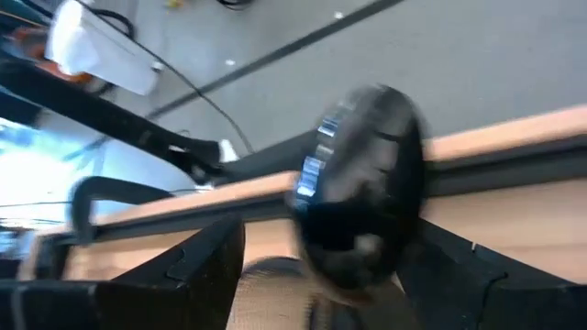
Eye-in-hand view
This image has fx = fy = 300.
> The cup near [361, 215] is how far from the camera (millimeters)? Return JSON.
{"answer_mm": 93}
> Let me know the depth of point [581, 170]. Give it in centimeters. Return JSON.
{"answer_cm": 15.7}
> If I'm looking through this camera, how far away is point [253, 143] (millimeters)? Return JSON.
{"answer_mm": 1586}
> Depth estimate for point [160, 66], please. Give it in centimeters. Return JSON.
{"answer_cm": 246.6}
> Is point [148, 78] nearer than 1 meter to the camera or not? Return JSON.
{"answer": false}
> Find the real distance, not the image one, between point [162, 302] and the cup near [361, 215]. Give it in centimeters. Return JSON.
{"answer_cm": 6.1}
